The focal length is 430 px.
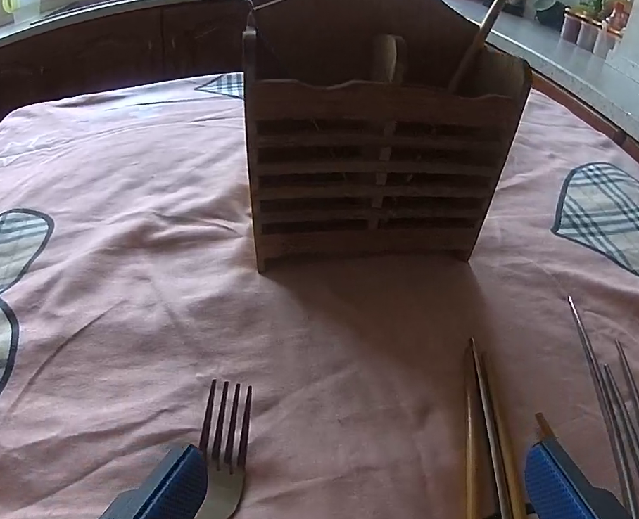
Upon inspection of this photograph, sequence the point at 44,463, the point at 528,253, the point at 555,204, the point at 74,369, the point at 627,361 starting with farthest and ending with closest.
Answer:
the point at 555,204 → the point at 528,253 → the point at 627,361 → the point at 74,369 → the point at 44,463

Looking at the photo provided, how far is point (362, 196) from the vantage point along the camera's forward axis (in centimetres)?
23.7

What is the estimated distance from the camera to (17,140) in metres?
0.41

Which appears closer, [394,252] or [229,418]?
[229,418]

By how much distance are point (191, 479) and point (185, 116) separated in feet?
1.32

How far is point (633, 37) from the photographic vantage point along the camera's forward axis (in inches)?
27.59

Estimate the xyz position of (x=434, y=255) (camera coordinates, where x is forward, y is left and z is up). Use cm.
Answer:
(27.6, -7.4, 0.3)

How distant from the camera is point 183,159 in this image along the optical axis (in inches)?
13.94

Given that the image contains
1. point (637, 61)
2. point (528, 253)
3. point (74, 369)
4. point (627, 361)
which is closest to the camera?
point (74, 369)

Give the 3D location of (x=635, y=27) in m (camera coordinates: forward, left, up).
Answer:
(0.685, -0.679, 0.566)

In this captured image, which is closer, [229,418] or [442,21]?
[229,418]

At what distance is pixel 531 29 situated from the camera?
3.070 ft

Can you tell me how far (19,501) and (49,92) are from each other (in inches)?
52.80

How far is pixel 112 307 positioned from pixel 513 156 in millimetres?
384

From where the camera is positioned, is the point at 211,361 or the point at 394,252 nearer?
the point at 211,361

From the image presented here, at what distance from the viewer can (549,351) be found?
0.719 feet

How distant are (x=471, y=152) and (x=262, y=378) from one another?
162 mm

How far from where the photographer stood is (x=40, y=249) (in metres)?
0.26

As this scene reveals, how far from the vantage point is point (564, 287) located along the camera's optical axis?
26.3 centimetres

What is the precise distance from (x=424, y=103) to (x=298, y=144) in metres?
0.07

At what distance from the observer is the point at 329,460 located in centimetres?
17.1

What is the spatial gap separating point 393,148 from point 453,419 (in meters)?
0.14

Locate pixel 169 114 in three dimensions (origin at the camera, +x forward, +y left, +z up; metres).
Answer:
(0.432, 0.161, 0.159)
